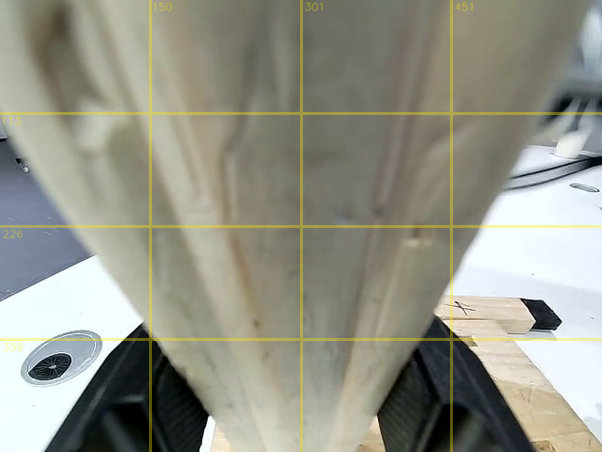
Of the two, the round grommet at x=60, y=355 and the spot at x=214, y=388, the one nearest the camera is the spot at x=214, y=388.
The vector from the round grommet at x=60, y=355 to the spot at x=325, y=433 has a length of 28.1 centimetres.
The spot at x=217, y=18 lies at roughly 2.9 centimetres from the camera.
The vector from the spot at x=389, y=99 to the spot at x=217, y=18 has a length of 2.1 centimetres.
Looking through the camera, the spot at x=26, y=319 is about 28.0 centimetres away.
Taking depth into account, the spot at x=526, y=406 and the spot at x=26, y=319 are 42.0 centimetres apart.
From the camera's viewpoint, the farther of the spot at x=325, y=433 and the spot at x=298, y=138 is the spot at x=325, y=433.
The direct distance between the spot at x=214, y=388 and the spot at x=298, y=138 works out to 5.5 centimetres.
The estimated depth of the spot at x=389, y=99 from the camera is 3.4 centimetres.
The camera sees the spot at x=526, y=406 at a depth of 16.7 centimetres.
